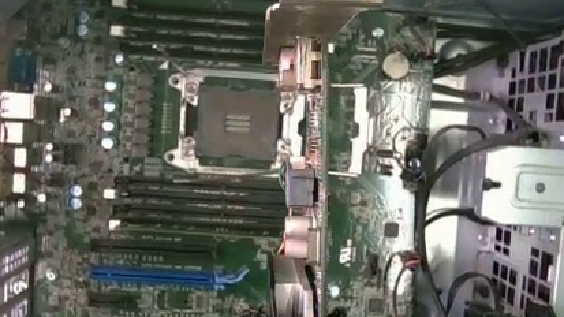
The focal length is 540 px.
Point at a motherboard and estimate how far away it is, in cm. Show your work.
Location: (153, 140)
Endpoints: (2, 198), (411, 198)
Apparent size = 411 - 2 = 409 px
Actual size ~ 29.5 cm
Distance from the camera = focal length * actual size / apparent size = 540 * 29.5 / 409 = 38.9 cm
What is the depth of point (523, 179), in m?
0.327
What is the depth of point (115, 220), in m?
0.376
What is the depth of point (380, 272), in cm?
40.8
